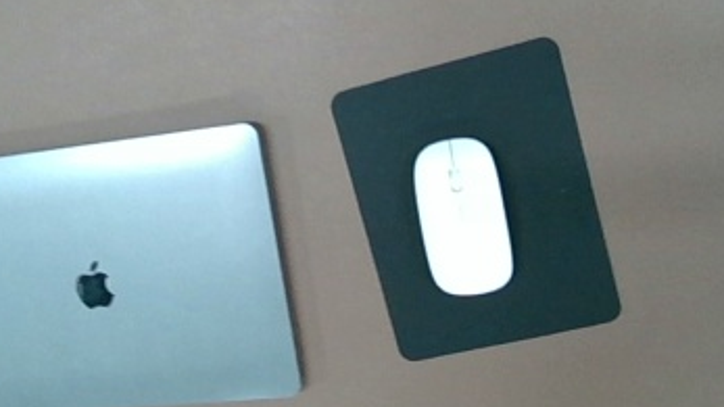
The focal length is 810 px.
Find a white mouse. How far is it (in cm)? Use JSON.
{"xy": [457, 190], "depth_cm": 56.4}
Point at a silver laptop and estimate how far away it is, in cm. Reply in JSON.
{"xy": [97, 274], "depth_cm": 62.5}
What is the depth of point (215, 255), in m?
0.607
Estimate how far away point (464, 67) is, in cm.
56.8
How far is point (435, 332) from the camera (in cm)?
60.3
